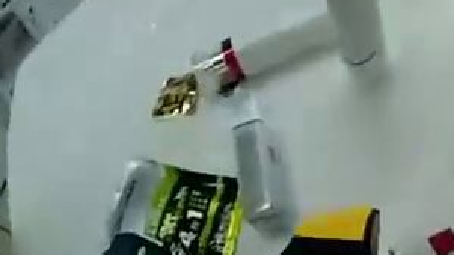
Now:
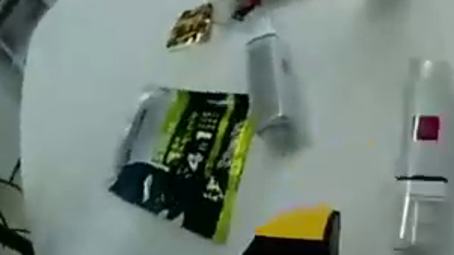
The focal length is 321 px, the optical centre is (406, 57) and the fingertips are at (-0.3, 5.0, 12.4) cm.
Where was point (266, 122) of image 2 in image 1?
[255, 214]
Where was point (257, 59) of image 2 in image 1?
[243, 145]
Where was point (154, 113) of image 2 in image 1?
[144, 186]
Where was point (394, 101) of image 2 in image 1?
[381, 185]
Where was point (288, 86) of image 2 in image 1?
[276, 176]
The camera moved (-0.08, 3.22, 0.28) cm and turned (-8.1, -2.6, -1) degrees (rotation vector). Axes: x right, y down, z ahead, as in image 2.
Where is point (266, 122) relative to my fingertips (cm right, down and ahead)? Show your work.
In image 1: (255, 214)
Lens distortion: too large to triangulate
Depth ≈ 19.0 cm
Right of the camera ≈ -9.1 cm
Down from the camera ≈ 4.2 cm
Offset = (right, down, depth) - fingertips = (-9.1, 4.2, 19.0) - (-0.3, 5.0, 12.4) = (-8.8, -0.8, 6.6) cm
Between the fingers? no
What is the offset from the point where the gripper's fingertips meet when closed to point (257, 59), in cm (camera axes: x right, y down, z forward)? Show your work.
In image 1: (243, 145)
Lens distortion: too large to triangulate
Depth ≈ 22.4 cm
Right of the camera ≈ -11.3 cm
Down from the camera ≈ 0.2 cm
Offset = (right, down, depth) - fingertips = (-11.3, 0.2, 22.4) - (-0.3, 5.0, 12.4) = (-11.0, -4.8, 10.0) cm
Between the fingers? no
